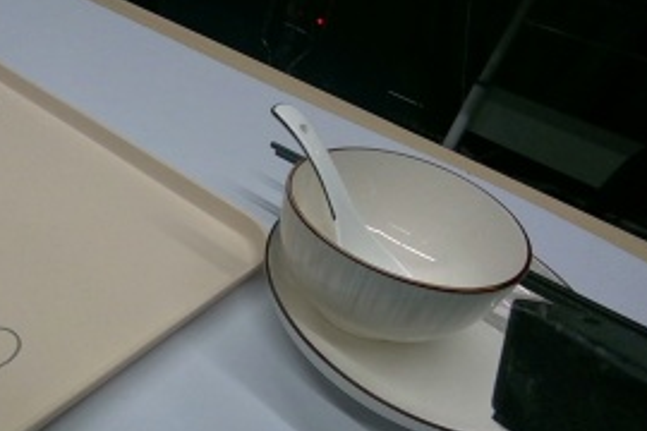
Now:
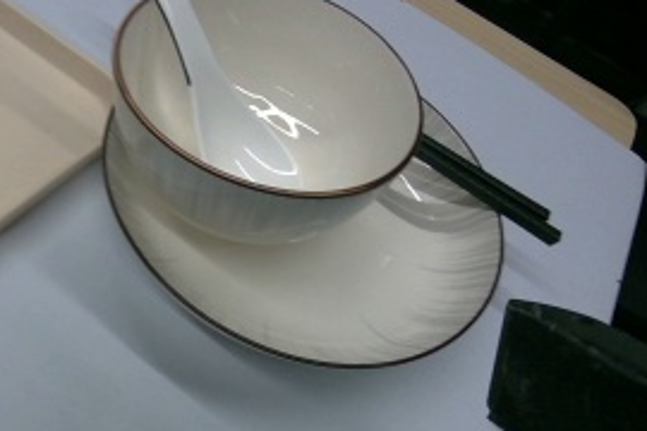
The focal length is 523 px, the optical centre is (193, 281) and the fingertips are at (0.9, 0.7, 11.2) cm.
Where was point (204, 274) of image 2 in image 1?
[350, 367]
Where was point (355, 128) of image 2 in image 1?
[468, 256]
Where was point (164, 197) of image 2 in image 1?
[316, 297]
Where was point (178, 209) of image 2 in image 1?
[326, 305]
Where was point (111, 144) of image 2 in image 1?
[272, 258]
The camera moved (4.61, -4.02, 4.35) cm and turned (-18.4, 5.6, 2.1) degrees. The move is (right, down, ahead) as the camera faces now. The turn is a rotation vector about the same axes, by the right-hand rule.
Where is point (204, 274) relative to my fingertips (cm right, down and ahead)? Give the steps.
In image 1: (350, 367)
Lens distortion: small
Corrected for the turn = (350, 367) rotated by (18.4, -5.6, -2.1) degrees = (295, 193)
Shift in x = 295 - 204 = 91 px
Pixels from centre = 295 - 193 = 102 px
Depth = (focal length * move right - pixels from centre * move ahead) / shift = (523 * 4.61 - 102 * 4.35) / 91 = (2411.03 - 443.7) / 91 = 1967.33 / 91 = 21.6 cm
Right of the camera = (x - centre x) * depth / focal length = (204 - 193) * 21.6 / 523 = 0.5 cm
Down from the camera = (y - centre y) * depth / focal length = (274 - 281) * 21.6 / 523 = -0.3 cm
From the fingertips = (right, down, depth) - fingertips = (0.5, -0.3, 21.6) - (0.9, 0.7, 11.2) = (-0.4, -1.0, 10.4) cm
Between the fingers? no
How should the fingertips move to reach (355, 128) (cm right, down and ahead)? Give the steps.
In image 1: (468, 256)
Lens distortion: small
Corrected for the turn = (468, 256) rotated by (18.4, -5.6, -2.1) degrees = (418, 74)
Shift in x = 418 - 355 = 63 px
Pixels from centre = 418 - 193 = 225 px
Depth = (focal length * move right - pixels from centre * move ahead) / shift = (523 * 4.61 - 225 * 4.35) / 63 = (2411.03 - 978.75) / 63 = 1432.28 / 63 = 22.7 cm
Right of the camera = (x - centre x) * depth / focal length = (355 - 193) * 22.7 / 523 = 7.0 cm
Down from the camera = (y - centre y) * depth / focal length = (128 - 281) * 22.7 / 523 = -6.6 cm
From the fingertips = (right, down, depth) - fingertips = (7.0, -6.6, 22.7) - (0.9, 0.7, 11.2) = (6.1, -7.3, 11.5) cm
Between the fingers? no
